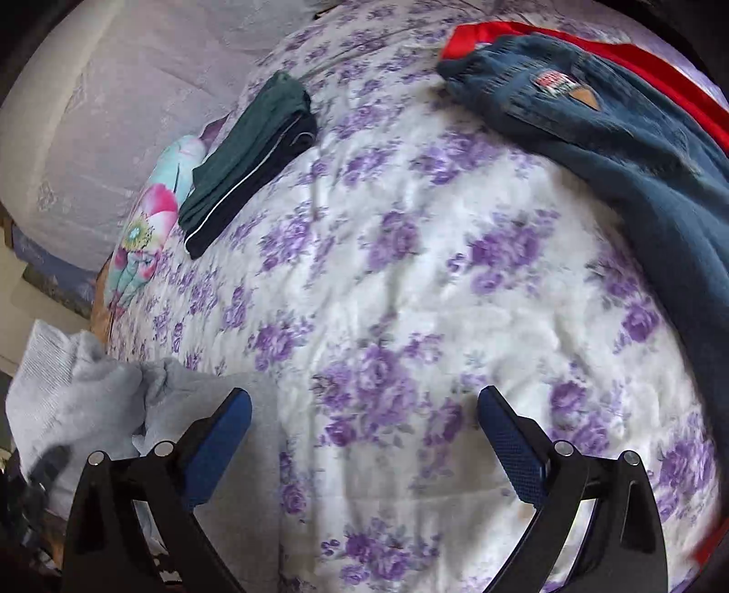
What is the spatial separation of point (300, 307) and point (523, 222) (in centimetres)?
15.3

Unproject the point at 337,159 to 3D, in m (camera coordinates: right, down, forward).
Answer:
(-0.028, -0.148, 0.249)

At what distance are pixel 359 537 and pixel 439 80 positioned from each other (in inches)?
15.46

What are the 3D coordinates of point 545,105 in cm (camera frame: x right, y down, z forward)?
(11.1, -12.5, 11.0)

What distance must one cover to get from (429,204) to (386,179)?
5.3 cm

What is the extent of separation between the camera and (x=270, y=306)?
211 mm

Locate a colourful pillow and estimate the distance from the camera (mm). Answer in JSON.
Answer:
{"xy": [150, 214], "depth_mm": 459}

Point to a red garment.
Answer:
[500,32]

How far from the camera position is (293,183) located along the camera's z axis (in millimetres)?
274

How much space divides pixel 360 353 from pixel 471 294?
0.07 metres

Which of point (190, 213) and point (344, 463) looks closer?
point (344, 463)

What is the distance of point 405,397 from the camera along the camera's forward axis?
132 mm

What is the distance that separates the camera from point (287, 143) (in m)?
0.30

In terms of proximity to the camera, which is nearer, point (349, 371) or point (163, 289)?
point (349, 371)

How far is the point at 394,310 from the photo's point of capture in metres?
0.15

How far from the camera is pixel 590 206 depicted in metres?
0.10

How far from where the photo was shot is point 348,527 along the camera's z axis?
118mm

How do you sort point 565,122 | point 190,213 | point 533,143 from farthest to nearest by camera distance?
point 190,213 → point 533,143 → point 565,122

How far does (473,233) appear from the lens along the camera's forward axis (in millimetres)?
142

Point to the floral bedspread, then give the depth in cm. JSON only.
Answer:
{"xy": [410, 273], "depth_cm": 15.6}
